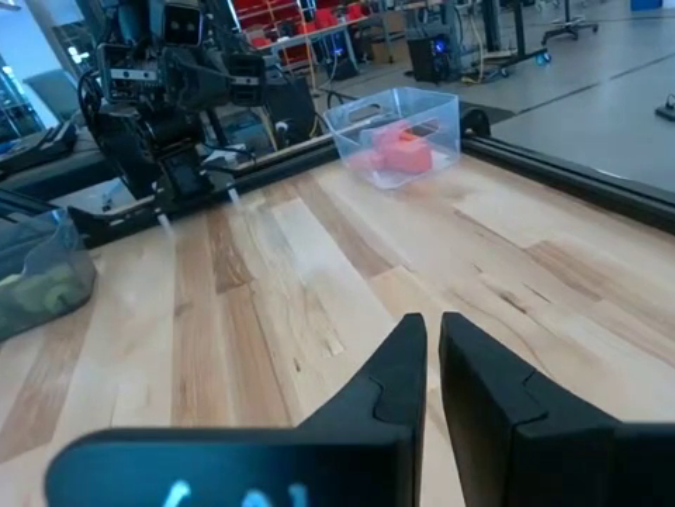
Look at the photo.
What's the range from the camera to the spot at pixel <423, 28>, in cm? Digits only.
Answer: 505.8
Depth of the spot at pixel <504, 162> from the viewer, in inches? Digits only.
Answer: 21.1
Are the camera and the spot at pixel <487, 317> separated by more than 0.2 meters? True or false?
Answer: true
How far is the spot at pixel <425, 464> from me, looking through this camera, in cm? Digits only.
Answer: 23.9
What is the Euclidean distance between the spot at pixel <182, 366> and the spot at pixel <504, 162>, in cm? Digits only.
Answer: 41.4
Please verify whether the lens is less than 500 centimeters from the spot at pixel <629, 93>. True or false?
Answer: true
